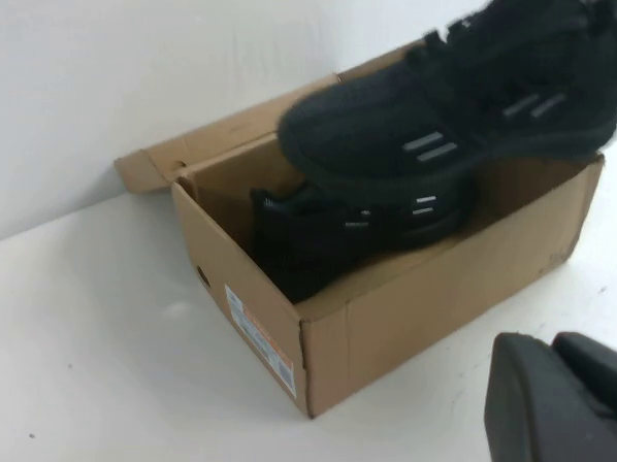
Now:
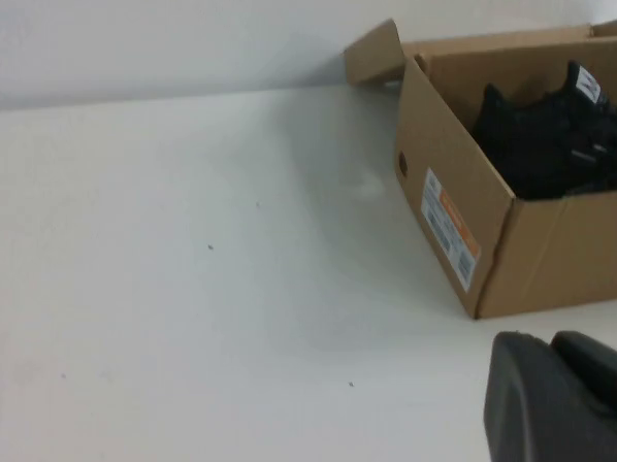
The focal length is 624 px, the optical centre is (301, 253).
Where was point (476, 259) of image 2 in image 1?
[292, 370]
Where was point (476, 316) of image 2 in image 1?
[310, 415]
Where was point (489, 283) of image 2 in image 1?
[309, 388]
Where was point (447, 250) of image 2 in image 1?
[267, 358]
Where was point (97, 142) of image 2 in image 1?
out of view
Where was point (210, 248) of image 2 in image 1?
[30, 434]
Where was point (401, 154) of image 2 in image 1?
[198, 267]
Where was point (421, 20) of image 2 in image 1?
[180, 114]
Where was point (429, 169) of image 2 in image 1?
[226, 286]
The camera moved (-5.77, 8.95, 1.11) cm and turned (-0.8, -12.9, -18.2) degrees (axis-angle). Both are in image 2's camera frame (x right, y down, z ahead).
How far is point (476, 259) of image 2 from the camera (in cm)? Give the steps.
In image 1: (292, 370)
Lens distortion: small
Without the rotation = (292, 370) rotated by (0.8, 12.9, 18.2) degrees = (396, 376)
Parallax in y = 376 − 259 = 117 px
Pixels from centre = 376 − 253 = 123 px
Depth = (focal length × move down − pixels from centre × move ahead) / parallax = (624 × 8.95 − 123 × 1.11) / 117 = (5584.8 − 136.53) / 117 = 5448.27 / 117 = 46.6 cm
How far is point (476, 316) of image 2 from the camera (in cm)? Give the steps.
In image 1: (310, 415)
Lens distortion: small
Without the rotation = (310, 415) rotated by (0.8, 12.9, 18.2) degrees = (399, 426)
Parallax in y = 426 − 316 = 110 px
Pixels from centre = 426 − 253 = 173 px
Depth = (focal length × move down − pixels from centre × move ahead) / parallax = (624 × 8.95 − 173 × 1.11) / 110 = (5584.8 − 192.03) / 110 = 5392.77 / 110 = 49.0 cm
